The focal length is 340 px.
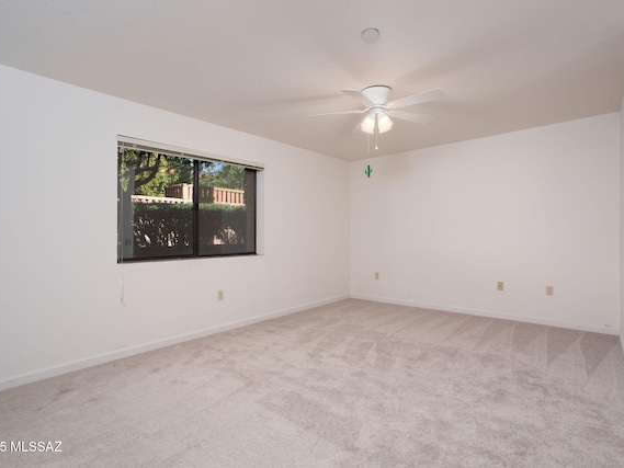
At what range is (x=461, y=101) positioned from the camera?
3.12 m

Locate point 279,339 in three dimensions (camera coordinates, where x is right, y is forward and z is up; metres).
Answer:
(-0.33, 3.50, -1.07)

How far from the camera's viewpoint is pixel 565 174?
150 inches

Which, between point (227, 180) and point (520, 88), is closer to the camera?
point (520, 88)

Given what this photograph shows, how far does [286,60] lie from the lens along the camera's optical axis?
94.9 inches

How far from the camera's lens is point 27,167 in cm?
260

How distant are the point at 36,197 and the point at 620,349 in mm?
5094

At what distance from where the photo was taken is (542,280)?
3968 millimetres

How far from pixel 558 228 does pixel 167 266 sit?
427 cm

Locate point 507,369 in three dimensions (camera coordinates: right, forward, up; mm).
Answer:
(1541, 2684, -1073)

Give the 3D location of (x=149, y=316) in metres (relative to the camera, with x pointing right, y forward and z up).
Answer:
(-1.53, 3.27, -0.78)

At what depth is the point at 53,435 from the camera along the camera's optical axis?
1.88m

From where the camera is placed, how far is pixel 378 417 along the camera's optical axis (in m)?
2.02

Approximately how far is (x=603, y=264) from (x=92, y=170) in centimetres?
506

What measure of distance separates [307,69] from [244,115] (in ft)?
3.89

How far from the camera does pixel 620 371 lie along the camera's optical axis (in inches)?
103

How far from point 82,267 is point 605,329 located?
5086 millimetres

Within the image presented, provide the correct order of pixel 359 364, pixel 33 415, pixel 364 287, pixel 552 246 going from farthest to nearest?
pixel 364 287
pixel 552 246
pixel 359 364
pixel 33 415

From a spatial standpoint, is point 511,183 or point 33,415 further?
point 511,183

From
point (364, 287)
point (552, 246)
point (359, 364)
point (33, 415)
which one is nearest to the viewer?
point (33, 415)

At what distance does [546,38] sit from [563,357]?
8.25 ft

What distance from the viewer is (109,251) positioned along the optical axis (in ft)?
9.89

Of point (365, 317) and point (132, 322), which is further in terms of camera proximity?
point (365, 317)
